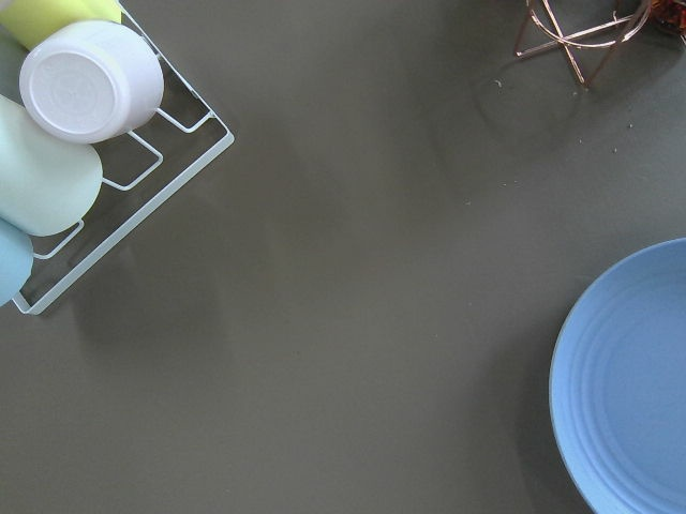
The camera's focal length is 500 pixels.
Q1. Let me know the depth of pixel column 434, row 460.
A1. about 366 mm

Q2. From the camera's point of view, which is nearer: pixel column 200, row 167 or pixel column 596, row 480?
A2. pixel column 596, row 480

Q3. If I'm looking through this camera, how far away is pixel column 576, row 290?
A3. about 377 mm

Q4. Find the distance between pixel column 588, row 422 and the camera.
A4. about 353 mm

